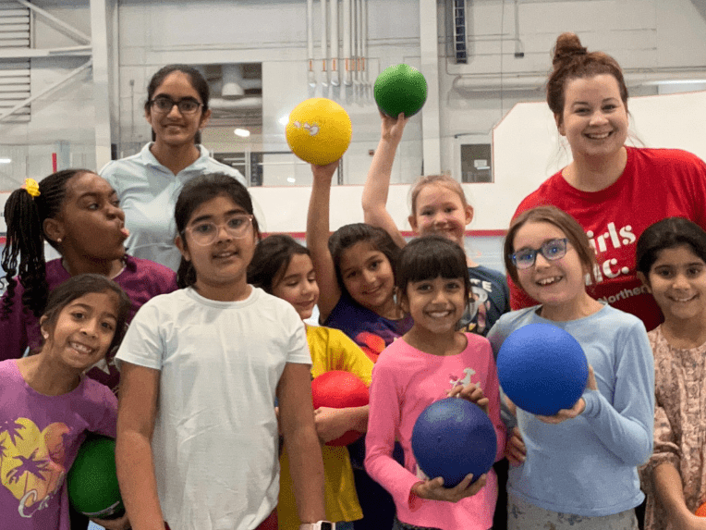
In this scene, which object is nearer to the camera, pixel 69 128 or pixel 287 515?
pixel 287 515

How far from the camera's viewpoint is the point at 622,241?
2245mm

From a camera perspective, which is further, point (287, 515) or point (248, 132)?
point (248, 132)

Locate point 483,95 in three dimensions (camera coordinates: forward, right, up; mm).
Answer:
(18357, 3647, 4718)

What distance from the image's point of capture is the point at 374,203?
281 centimetres

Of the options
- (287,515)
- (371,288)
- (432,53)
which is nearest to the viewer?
(287,515)

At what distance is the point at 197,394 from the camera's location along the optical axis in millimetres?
1801

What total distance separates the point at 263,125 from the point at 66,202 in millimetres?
16658

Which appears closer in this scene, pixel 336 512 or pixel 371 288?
pixel 336 512

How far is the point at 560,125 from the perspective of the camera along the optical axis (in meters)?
2.36

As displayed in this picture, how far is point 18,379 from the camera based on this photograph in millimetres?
2010

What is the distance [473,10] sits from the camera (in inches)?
715

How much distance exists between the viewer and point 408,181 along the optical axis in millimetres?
17387

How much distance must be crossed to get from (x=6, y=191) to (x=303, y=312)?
1799 centimetres

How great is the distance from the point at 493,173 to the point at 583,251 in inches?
585

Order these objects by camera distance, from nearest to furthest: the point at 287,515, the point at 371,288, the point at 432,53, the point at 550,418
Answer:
the point at 550,418 → the point at 287,515 → the point at 371,288 → the point at 432,53

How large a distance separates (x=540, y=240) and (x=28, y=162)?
18670mm

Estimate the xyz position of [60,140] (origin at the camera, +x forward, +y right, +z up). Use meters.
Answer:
(18.65, -8.33, 3.55)

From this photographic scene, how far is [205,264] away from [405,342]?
2.13ft

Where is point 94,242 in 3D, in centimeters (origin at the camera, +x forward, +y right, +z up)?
(231, -91, 8)

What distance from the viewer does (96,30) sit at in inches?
720

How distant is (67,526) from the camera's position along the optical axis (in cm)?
202

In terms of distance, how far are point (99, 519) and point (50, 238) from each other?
3.23ft
